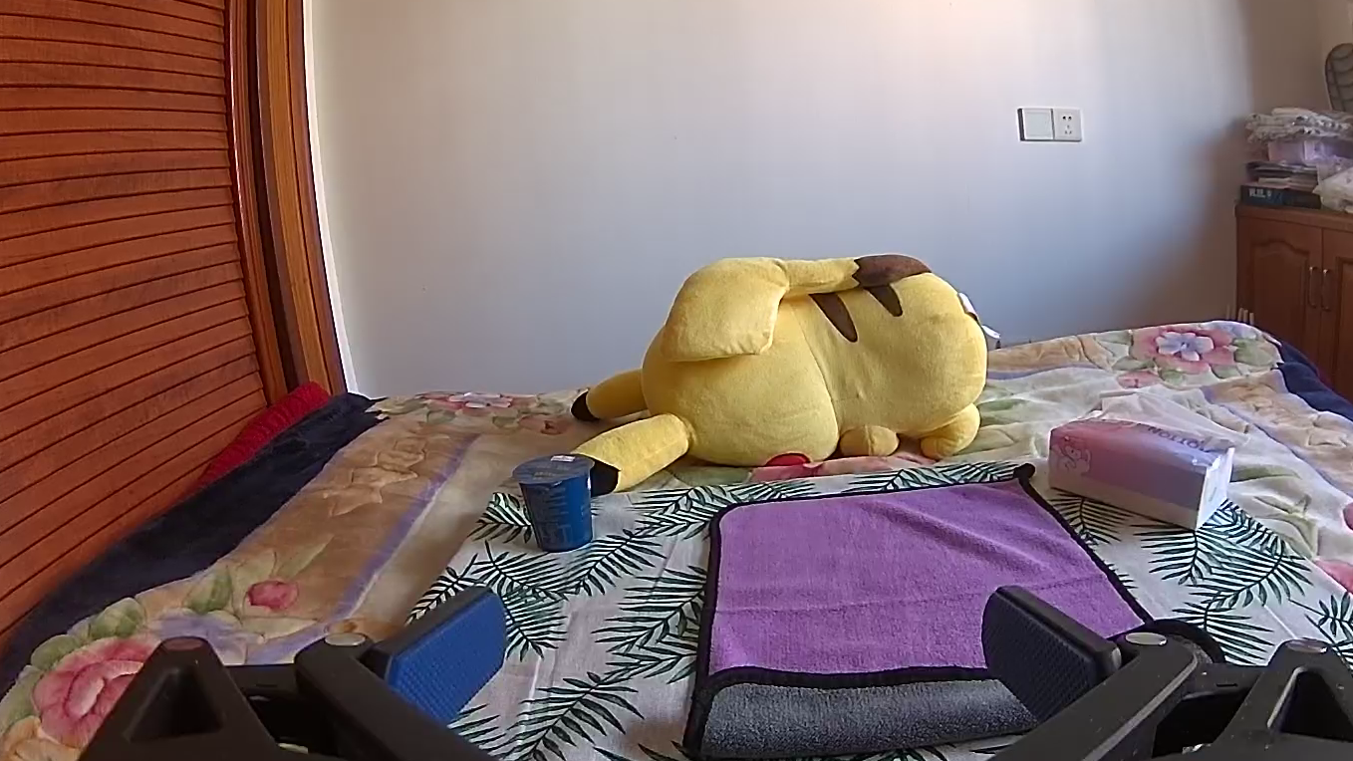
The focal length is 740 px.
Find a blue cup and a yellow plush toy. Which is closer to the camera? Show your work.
Blue cup: at (555, 502), depth ≈ 57.9 cm
Yellow plush toy: at (802, 369), depth ≈ 78.0 cm
Compare the depths: 57.9 < 78.0
Closer to the camera: blue cup
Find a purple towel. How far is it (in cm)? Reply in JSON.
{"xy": [892, 578], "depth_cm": 50.5}
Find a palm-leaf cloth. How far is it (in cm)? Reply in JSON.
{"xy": [593, 598], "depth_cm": 52.2}
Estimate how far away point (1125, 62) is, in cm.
159.3
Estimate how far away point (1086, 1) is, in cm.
155.3
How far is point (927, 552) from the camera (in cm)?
53.9
